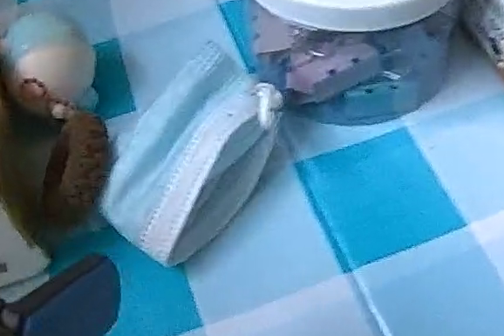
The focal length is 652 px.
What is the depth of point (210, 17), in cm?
34.0
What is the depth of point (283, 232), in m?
0.26
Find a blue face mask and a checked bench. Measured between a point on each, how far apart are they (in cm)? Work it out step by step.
Blue face mask: pixel (195, 163), depth ≈ 24.2 cm
Checked bench: pixel (405, 264), depth ≈ 24.6 cm
Gap in the image plane ≈ 8.9 cm
Depth gap = 24.6 - 24.2 = 0.4 cm
Total distance = sqrt(gap in the image plane^2 + depth gap^2) = sqrt(8.9^2 + 0.4^2) = 8.9 cm
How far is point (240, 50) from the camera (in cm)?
32.3
